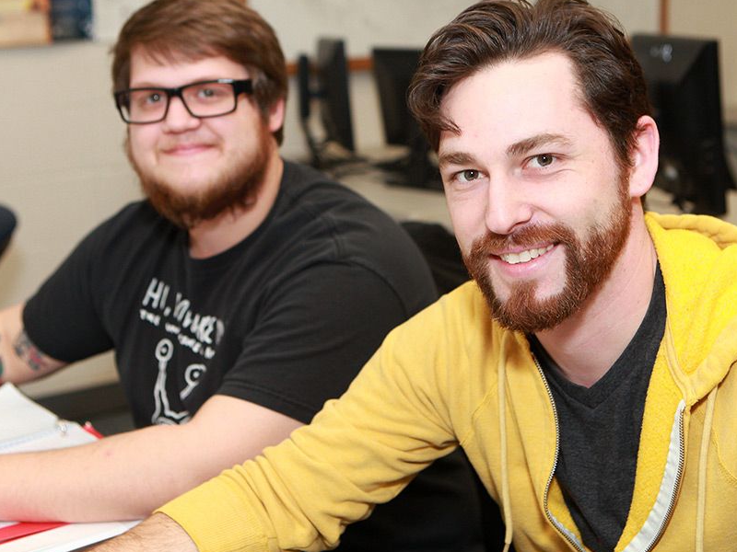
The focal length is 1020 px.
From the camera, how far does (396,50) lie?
3643 millimetres

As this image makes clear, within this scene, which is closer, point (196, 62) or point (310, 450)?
point (310, 450)

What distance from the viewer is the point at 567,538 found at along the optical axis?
1163mm

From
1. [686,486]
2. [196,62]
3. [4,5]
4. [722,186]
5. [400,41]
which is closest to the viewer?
[686,486]

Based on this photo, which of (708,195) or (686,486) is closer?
(686,486)

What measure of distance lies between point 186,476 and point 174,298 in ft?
1.40

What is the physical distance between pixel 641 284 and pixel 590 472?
0.22 meters

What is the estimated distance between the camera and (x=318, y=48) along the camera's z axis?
3.88 m

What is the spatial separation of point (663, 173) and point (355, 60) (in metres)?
1.66

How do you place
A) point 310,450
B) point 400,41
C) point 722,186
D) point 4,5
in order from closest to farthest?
1. point 310,450
2. point 722,186
3. point 4,5
4. point 400,41

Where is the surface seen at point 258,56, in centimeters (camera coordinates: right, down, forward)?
(-18, -37, 171)

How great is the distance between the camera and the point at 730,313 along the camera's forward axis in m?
1.02

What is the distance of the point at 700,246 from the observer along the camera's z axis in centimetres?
114

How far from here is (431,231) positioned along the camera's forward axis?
186cm

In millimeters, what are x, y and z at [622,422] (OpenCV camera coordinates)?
(278, 161, 1115)

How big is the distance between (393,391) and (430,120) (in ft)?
1.13

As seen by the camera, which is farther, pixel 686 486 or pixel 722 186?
pixel 722 186

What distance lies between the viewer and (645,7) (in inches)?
180

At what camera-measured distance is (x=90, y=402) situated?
3.68 metres

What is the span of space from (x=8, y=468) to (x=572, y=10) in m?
0.89

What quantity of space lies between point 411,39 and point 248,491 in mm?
3209

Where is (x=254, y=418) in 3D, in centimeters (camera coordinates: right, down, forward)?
(-15, 19, 137)

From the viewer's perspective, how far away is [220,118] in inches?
66.2
